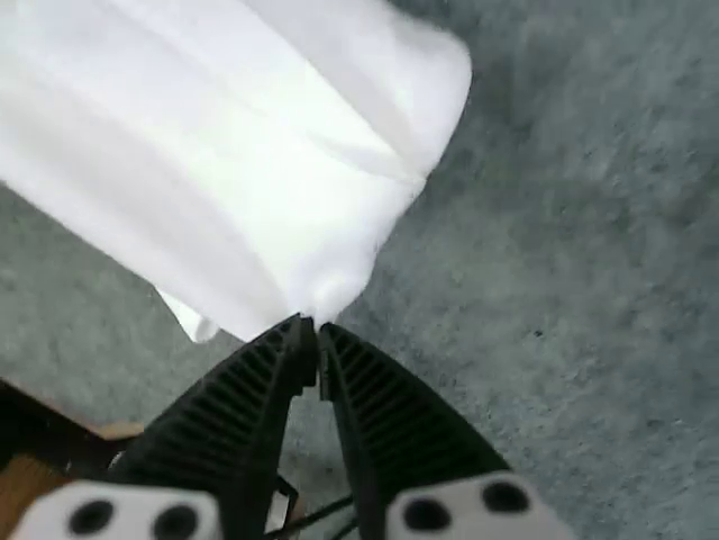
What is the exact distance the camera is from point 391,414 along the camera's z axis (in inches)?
3.93

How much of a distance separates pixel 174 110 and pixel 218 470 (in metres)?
0.125

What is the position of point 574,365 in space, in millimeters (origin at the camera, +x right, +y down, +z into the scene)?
(97, 44, 224)

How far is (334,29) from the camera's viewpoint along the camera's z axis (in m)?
0.154

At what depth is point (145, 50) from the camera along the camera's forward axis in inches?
6.33

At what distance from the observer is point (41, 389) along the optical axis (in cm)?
25.3

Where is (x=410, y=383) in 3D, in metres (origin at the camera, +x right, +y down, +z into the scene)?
(0.012, 0.025, 0.108)

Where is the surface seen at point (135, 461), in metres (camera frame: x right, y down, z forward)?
(-0.036, 0.032, 0.084)

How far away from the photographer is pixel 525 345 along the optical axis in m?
0.220

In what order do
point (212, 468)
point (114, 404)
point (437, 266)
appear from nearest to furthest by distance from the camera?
point (212, 468) → point (437, 266) → point (114, 404)

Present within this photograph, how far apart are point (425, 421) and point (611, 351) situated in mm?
156

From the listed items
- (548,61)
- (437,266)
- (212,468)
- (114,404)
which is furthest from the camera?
(114,404)

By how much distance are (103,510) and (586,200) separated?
0.174 m

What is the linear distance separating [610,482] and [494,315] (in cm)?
12.5

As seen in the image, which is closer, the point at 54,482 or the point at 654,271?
the point at 654,271

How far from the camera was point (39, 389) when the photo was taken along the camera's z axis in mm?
253

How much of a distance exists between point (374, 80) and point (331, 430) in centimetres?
17.1

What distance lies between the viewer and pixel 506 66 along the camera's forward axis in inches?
6.43

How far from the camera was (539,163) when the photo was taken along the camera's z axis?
7.04 inches

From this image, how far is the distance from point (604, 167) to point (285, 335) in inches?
5.04

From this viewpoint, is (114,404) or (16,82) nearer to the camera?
(16,82)

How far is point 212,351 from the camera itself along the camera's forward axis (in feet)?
0.763

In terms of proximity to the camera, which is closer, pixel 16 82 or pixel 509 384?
pixel 16 82
